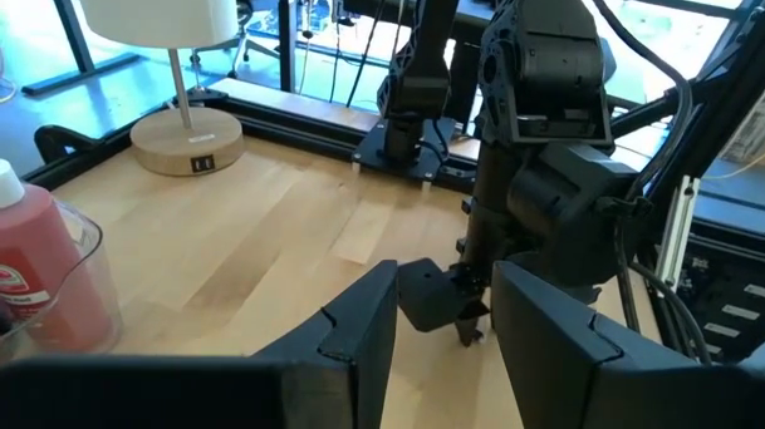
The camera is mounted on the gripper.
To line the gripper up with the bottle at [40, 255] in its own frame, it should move 25.6 cm left and 6.7 cm down.
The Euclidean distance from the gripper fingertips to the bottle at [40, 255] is 30.2 cm.
